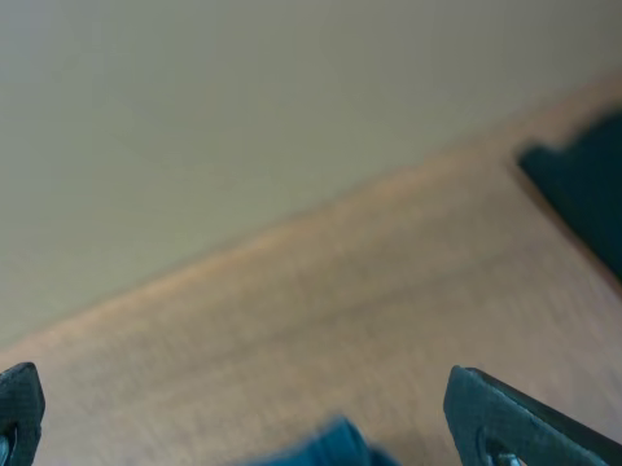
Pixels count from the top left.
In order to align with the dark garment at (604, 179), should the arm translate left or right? right
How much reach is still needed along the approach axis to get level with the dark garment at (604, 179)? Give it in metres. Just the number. 0.150
